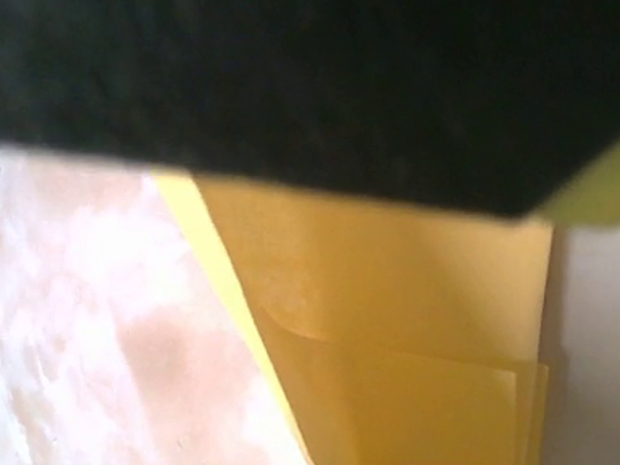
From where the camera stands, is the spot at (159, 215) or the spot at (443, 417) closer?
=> The spot at (443, 417)
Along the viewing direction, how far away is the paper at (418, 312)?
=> Approx. 102 mm
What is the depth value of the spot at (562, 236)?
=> Approx. 92 mm
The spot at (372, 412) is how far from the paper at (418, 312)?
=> Approx. 18 mm
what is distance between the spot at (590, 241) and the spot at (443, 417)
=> Approx. 35 mm
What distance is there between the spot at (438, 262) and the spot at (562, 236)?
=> Approx. 19 mm
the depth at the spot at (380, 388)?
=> Approx. 103 mm
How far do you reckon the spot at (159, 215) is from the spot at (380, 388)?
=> Approx. 78 mm
